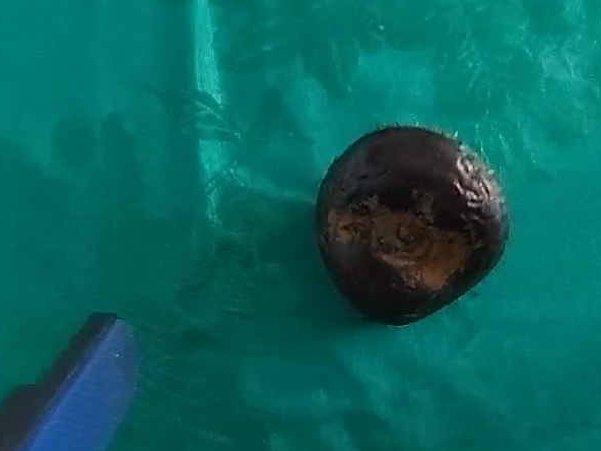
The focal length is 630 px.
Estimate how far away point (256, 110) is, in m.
0.154
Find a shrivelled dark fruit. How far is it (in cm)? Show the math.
Pixel: (411, 223)
Endpoints: (325, 269), (489, 170)
Span in the image = √((489 - 325)² + (269 - 170)²) = 192 px
True span ≈ 4.0 cm
Distance from the camera = focal length × true span / span in the image = 630 × 4.0 / 192 = 13.1 cm
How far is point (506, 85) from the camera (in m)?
0.172
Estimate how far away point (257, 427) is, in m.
0.125
